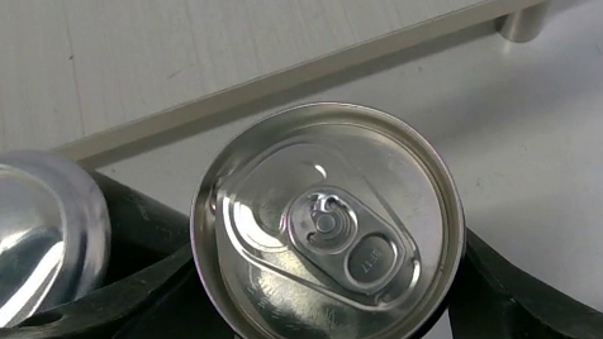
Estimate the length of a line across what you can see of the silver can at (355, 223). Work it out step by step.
Real size: about 5.6 cm
Opposite edges: (209, 297), (450, 177)
Apparent size = sqrt((450 - 209)^2 + (297 - 177)^2) = 269 px
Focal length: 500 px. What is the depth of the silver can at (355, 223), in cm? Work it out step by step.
Distance from the camera = focal length * real size / apparent size = 500 * 5.6 / 269 = 10.4 cm
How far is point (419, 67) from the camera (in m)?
0.270
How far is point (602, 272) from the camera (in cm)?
23.3
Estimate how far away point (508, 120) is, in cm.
25.7
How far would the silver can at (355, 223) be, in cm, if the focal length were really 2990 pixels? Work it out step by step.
Distance from the camera = focal length * real size / apparent size = 2990 * 5.6 / 269 = 62.2 cm
